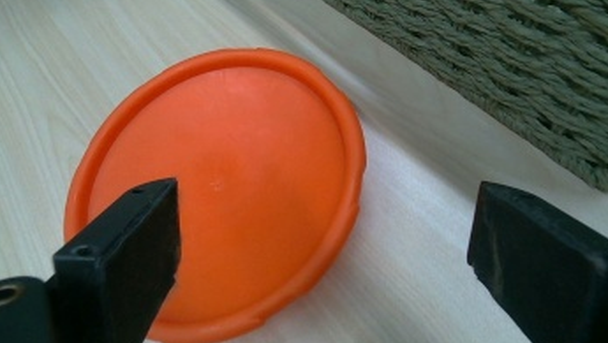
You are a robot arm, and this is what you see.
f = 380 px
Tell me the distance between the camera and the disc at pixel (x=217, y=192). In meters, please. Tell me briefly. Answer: Roughly 0.188 m from the viewpoint.
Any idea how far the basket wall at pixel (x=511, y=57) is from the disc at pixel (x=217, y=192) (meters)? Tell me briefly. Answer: approx 0.141 m
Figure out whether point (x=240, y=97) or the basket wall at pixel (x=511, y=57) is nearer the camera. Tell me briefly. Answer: The basket wall at pixel (x=511, y=57), I think.
